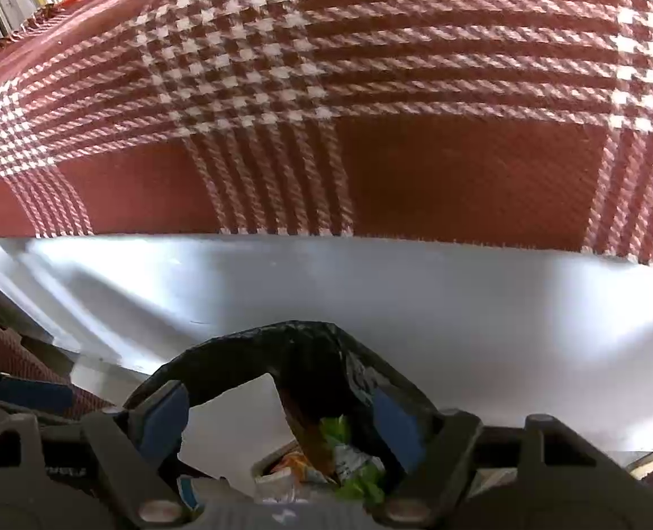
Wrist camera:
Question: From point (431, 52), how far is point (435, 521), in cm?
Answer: I get 14.7 cm.

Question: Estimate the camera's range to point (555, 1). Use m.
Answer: It's roughly 0.109 m from the lens.

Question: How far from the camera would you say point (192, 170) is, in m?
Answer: Approximately 0.226 m.

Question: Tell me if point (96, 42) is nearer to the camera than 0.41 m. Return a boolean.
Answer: True

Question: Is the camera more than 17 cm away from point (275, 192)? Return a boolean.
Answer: True

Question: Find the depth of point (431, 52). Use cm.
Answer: 14.0 cm, roughly.

